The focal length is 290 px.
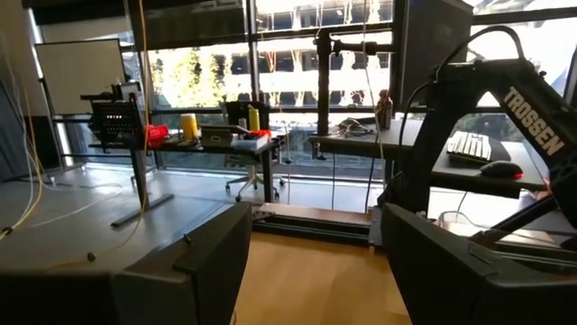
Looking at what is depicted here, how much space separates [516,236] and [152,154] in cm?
422.5

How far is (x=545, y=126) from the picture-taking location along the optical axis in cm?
33.0

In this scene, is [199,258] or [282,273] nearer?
[199,258]

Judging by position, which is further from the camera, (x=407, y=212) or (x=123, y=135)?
(x=123, y=135)

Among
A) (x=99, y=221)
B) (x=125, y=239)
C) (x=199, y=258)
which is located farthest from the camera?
(x=99, y=221)

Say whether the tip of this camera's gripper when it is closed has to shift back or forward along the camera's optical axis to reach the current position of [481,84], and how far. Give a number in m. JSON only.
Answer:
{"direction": "forward", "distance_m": 0.293}

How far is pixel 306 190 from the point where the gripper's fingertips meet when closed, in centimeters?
289.5

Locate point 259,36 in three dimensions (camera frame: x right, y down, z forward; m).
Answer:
(-0.360, -1.443, 3.263)

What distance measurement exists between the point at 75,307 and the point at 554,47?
12.454ft

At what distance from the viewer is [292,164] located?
3.589 meters

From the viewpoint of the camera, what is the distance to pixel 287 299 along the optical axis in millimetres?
521

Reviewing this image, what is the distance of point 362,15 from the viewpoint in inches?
115.84

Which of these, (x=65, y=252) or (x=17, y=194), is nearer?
(x=65, y=252)

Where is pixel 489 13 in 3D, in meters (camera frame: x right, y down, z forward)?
(1.884, -1.446, 2.742)

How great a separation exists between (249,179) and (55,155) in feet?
9.080

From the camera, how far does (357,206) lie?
8.506 feet

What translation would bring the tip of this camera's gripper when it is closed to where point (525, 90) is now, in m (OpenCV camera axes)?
(0.276, -0.110, 0.243)

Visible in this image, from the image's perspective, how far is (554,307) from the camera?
0.143 feet

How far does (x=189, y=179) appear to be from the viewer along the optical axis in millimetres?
3800

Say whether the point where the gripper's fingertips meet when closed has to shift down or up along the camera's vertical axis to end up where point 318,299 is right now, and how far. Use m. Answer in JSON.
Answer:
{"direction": "down", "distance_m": 0.220}

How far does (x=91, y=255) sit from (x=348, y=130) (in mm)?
2082

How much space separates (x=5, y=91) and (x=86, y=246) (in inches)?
104.11

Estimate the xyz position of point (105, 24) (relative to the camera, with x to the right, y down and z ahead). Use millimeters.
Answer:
(-2272, -1711, 3516)

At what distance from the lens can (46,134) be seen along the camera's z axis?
3.780 metres

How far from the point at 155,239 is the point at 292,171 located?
1683 millimetres

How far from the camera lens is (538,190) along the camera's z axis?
2.711ft

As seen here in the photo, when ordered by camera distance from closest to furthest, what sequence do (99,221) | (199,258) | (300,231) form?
(199,258)
(300,231)
(99,221)
